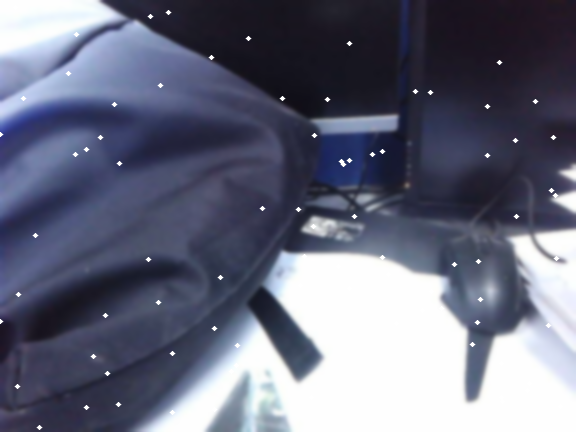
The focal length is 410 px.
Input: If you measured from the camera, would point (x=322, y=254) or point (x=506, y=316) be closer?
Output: Point (x=506, y=316).
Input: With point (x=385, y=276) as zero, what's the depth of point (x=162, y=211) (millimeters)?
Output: -137 mm.
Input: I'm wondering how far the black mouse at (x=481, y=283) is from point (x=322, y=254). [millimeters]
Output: 162 mm.
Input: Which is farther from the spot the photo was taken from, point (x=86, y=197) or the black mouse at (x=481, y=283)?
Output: The black mouse at (x=481, y=283).
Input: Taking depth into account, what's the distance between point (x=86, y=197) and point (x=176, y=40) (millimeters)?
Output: 221 mm.
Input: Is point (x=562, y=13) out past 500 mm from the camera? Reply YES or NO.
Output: NO.
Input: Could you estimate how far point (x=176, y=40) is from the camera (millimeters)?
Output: 412 mm.
